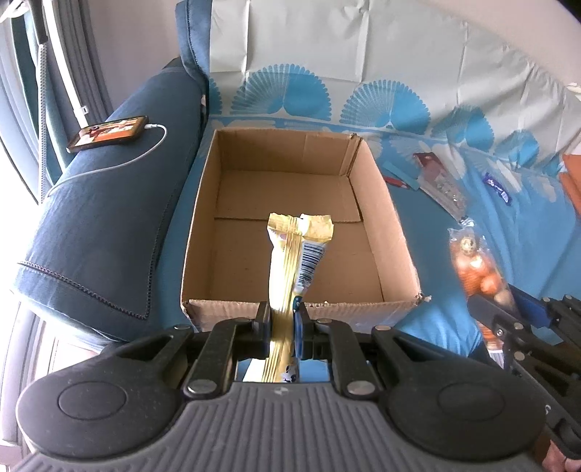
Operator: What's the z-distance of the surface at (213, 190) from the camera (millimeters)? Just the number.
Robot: 453
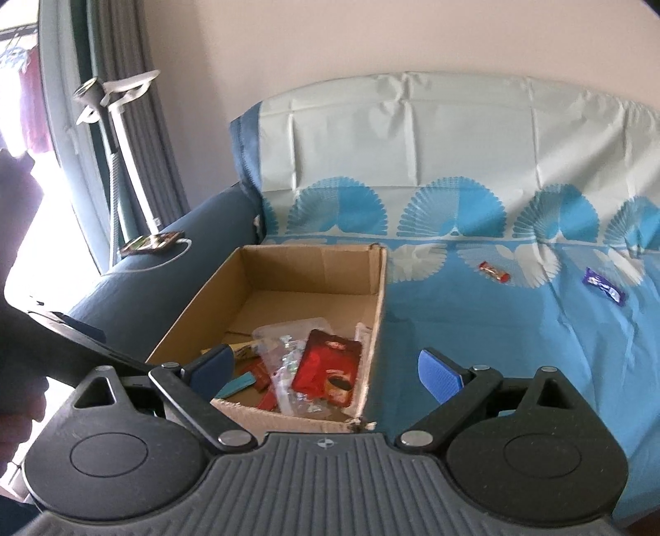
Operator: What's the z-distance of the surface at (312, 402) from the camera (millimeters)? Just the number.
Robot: 352
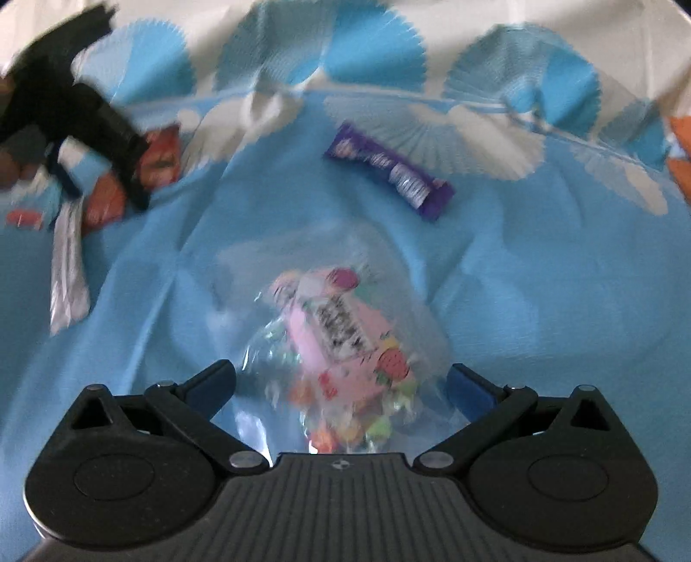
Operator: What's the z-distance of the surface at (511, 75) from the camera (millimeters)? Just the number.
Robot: 317
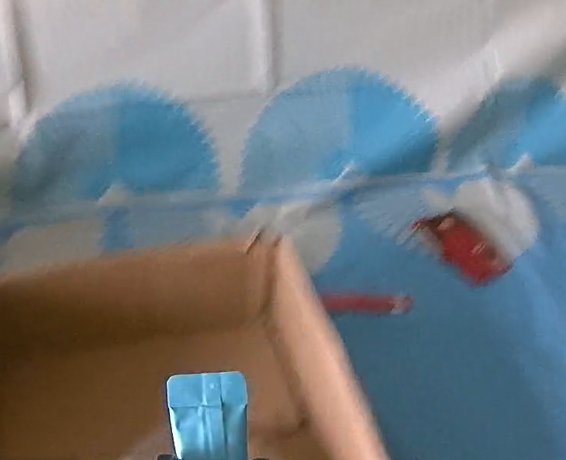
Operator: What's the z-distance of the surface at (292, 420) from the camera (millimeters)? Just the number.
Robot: 470
